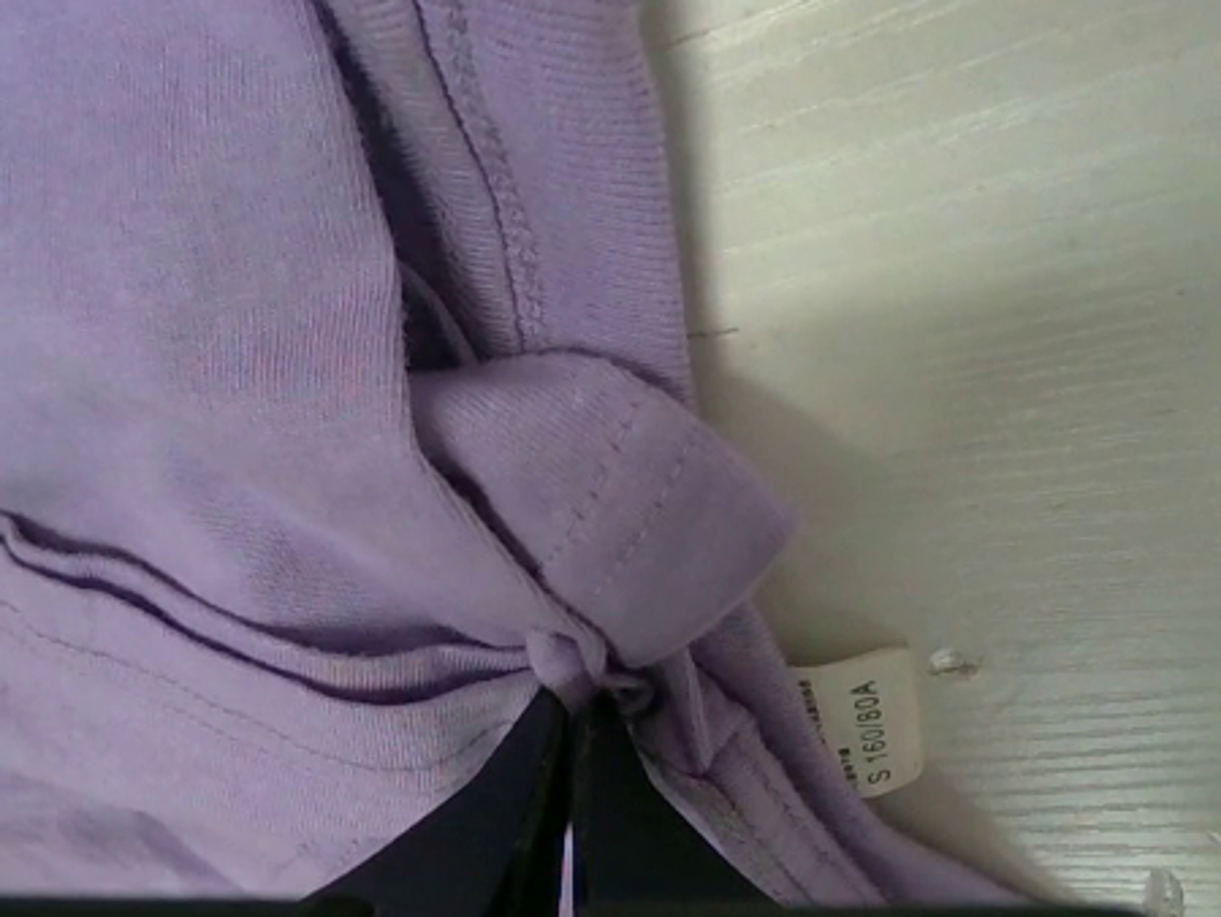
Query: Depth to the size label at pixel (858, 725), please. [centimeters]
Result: 13.4 centimeters
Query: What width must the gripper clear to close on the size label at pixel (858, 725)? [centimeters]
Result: 1.2 centimeters
